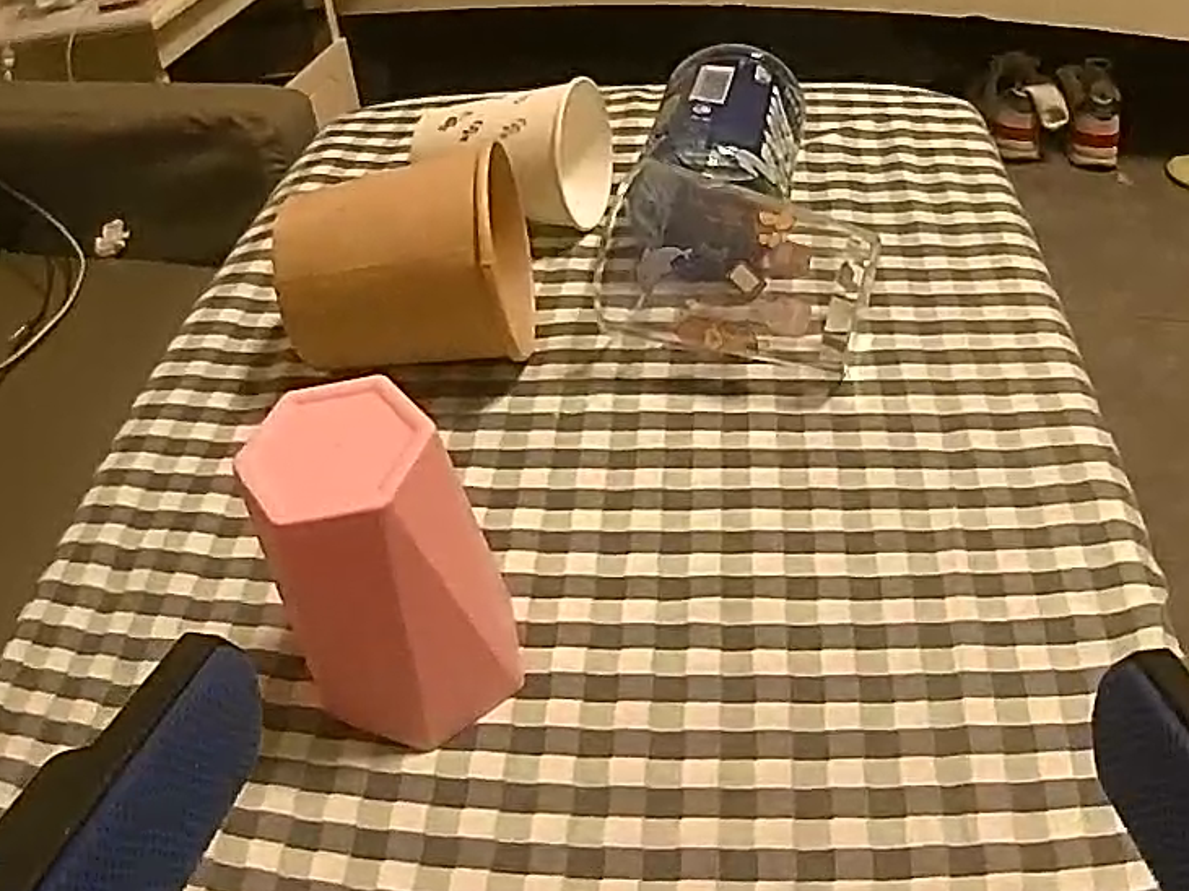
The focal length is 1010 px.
In normalised coordinates running from -1 at the right edge to +1 at the left edge, is the brown paper cup near (397,269)'s horizontal coordinate negative or positive?
Answer:
positive
Reading the photo left to right like a line of English text, do you come to the brown paper cup near (397,269) after or before the photo's centre?
Answer:
before
Sorting the white paper cup near (550,135) and the brown paper cup near (397,269) by pixel row counted from the top, largest first, which ends up first in the list: the brown paper cup near (397,269) or the white paper cup near (550,135)?
Answer:
the brown paper cup
If the photo were flipped horizontally, which side would the pink cup near (397,599) be on, left or right?
Answer:
right
Which vertical line of a 3x3 composition grid lies closer to the pink cup near (397,599): left or right?
Answer:
left
If you cropped rows off the bottom of the photo one at a time, which of the pink cup near (397,599) or the brown paper cup near (397,269) would disappear first?
Answer:
the pink cup
